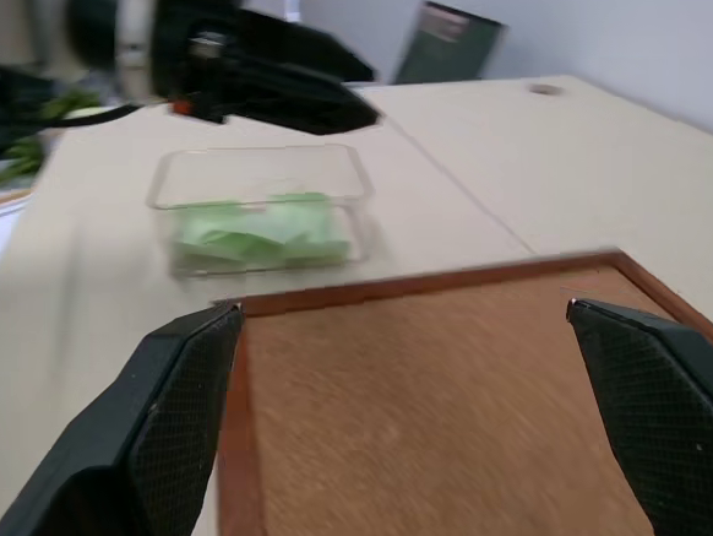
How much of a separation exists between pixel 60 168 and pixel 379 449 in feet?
1.492

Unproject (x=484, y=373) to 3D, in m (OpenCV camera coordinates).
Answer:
(0.067, 0.055, 0.251)

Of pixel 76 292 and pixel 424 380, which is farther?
pixel 76 292

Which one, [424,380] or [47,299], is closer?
[424,380]

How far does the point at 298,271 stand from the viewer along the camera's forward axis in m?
0.339

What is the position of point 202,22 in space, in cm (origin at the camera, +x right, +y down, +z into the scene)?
(-6.3, -10.1, 19.8)

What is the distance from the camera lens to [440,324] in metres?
0.282

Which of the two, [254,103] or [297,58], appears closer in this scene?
[254,103]

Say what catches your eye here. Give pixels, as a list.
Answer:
- clear box [260, 206]

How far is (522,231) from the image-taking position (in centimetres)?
39.3

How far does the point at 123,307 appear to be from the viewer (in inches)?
12.06

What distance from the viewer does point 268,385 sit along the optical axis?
0.241 m

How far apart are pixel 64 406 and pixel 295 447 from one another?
0.123 meters

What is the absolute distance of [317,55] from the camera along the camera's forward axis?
23.4 cm

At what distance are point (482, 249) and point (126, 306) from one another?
254 mm

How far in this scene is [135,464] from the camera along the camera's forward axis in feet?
0.187

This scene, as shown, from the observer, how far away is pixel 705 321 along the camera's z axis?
28.6 cm

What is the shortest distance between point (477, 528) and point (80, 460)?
171 millimetres
